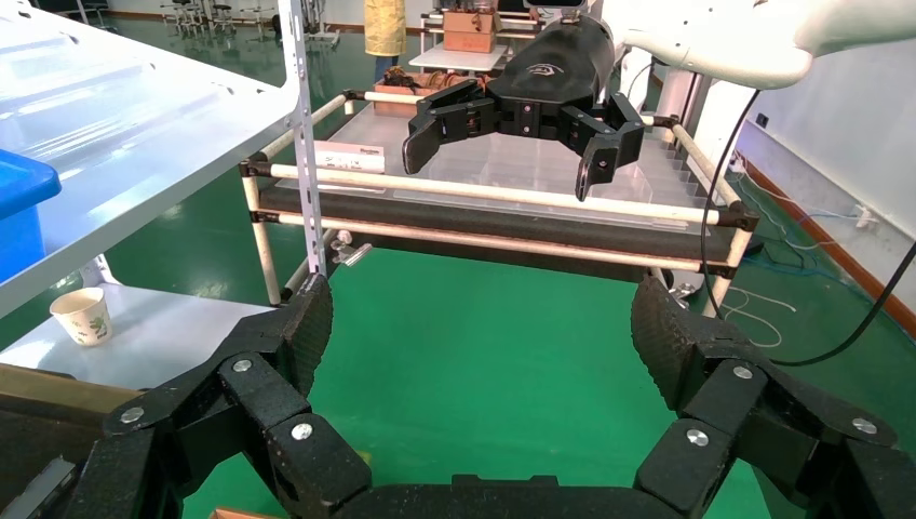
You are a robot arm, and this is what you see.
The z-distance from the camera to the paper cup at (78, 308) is 77.5 cm.
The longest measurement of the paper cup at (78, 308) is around 9.8 cm.
